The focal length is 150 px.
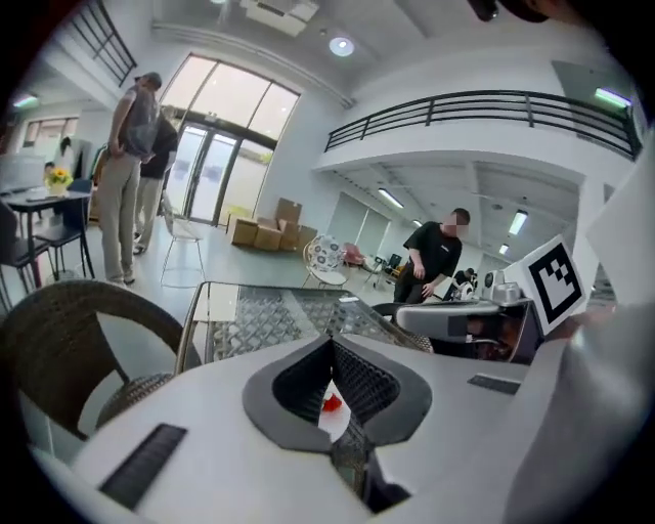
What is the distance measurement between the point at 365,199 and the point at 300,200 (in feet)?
7.26

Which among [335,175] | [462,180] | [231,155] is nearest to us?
[462,180]

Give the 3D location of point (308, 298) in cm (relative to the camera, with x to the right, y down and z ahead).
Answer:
(-7.0, 13.6, 52.8)

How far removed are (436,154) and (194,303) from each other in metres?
2.42

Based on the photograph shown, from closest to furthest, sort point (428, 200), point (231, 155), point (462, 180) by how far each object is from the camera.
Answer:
point (462, 180)
point (231, 155)
point (428, 200)

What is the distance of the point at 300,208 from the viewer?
11.915ft

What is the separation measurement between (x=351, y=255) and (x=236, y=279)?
12.506 feet

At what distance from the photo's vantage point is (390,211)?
5.39 m

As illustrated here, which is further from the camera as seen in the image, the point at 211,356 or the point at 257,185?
the point at 257,185

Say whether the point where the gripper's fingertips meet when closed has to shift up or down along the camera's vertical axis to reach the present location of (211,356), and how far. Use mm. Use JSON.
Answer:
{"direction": "down", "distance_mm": 119}

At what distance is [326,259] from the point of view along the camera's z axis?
1532 millimetres

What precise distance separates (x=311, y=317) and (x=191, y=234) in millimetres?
1287

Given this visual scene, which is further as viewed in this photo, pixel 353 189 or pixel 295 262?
pixel 353 189

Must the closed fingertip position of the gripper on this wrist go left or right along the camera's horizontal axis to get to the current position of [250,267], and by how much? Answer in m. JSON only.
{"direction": "left", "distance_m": 1.073}

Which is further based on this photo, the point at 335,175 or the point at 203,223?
the point at 335,175

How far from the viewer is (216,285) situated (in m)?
0.40

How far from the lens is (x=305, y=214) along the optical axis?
388.0 centimetres

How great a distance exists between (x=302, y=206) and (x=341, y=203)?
1.22 metres

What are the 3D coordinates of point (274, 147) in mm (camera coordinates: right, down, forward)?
(-1274, -2653, 3087)

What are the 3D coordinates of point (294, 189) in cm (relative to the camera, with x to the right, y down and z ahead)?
(-83.0, -169.0, 350.5)

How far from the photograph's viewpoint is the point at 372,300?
2.92 m

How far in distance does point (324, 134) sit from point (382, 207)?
119.64 inches

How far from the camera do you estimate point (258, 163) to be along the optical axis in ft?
10.22

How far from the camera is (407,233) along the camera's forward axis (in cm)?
530.4

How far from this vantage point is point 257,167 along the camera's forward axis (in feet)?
10.30

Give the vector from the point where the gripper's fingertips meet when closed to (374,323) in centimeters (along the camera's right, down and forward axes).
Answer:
(14.7, 16.7, 38.4)

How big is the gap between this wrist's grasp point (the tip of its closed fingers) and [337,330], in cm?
32.9
